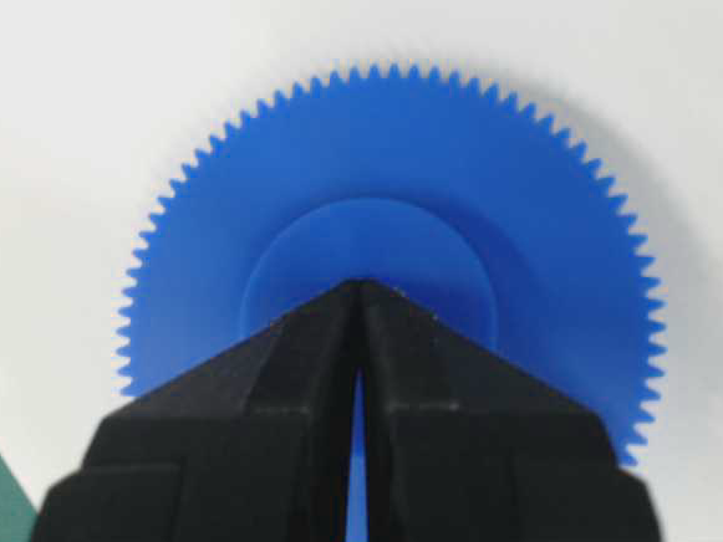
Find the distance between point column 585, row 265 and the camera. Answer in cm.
16.6 cm
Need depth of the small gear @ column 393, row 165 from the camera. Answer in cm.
17.0 cm
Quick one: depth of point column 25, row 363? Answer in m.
0.201 m
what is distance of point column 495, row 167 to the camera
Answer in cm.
16.8 cm
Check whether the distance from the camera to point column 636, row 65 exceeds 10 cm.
Yes
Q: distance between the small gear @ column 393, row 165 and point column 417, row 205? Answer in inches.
0.4 in
